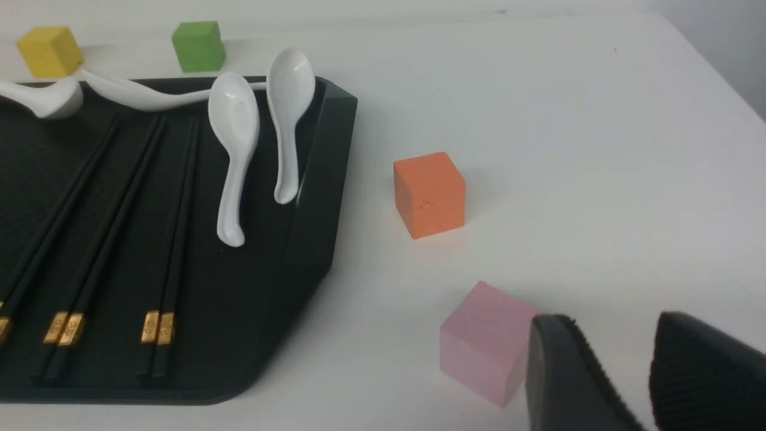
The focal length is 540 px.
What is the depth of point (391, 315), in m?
0.297
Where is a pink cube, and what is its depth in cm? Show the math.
Location: (485, 341)
Edge pixels: (462, 384), (516, 298)
Span in pixels = √((516 - 462)² + (384 - 298)²) = 102 px
Actual span ≈ 4.8 cm
Distance = focal length × actual span / span in pixels = 540 × 4.8 / 102 = 25.4 cm
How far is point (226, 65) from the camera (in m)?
0.552
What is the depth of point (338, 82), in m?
0.507
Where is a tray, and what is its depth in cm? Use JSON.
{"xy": [323, 156], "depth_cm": 35.1}
